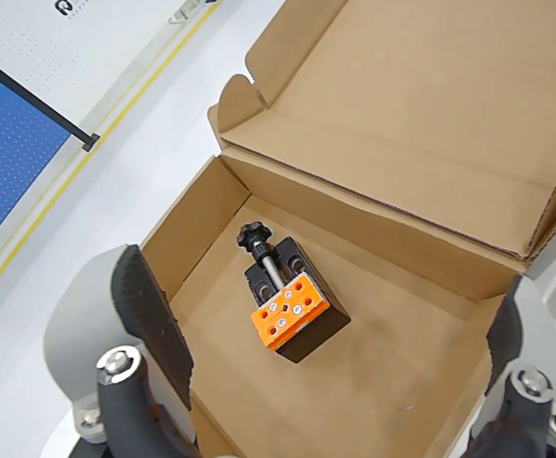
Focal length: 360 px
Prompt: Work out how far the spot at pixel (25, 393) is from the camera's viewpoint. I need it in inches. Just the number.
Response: 62.3

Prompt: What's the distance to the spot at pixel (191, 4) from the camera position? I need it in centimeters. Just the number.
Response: 272.8

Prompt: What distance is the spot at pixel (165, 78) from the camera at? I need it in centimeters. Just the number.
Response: 245.6

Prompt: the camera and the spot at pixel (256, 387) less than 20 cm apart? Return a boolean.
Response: false

